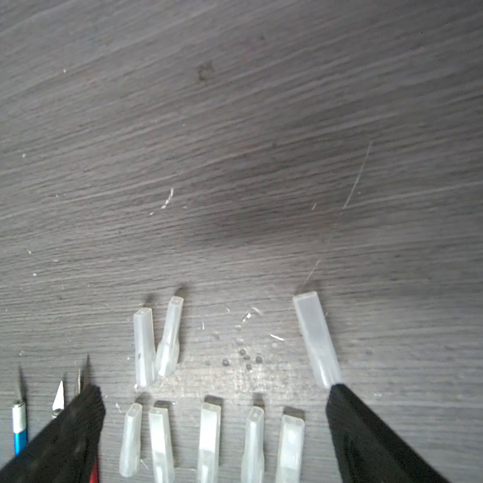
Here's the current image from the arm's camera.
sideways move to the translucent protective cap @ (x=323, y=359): right 5.0 centimetres
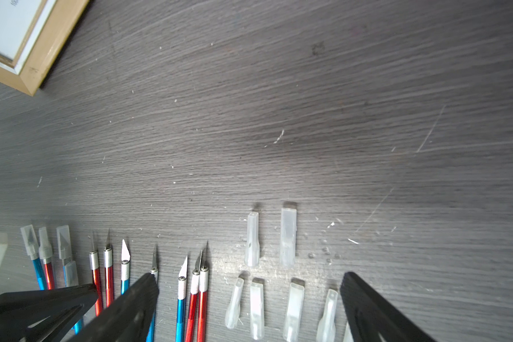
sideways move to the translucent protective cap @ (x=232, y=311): left 2.0 centimetres
